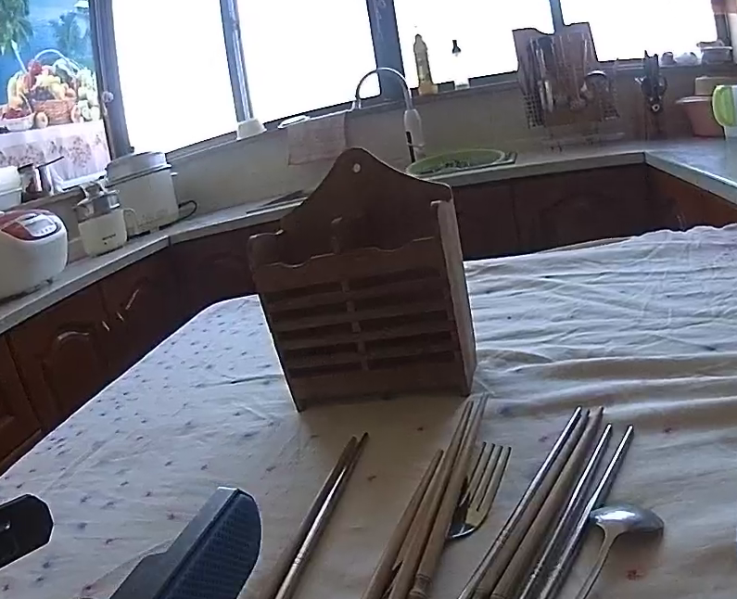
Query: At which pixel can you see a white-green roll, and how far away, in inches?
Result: I can't spot any white-green roll.
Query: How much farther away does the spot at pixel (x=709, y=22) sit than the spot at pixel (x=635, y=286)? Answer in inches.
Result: 46.2 in.
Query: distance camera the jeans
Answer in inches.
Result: I can't find the jeans in this picture.
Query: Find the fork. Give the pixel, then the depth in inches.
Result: (x=482, y=489), 11.5 in
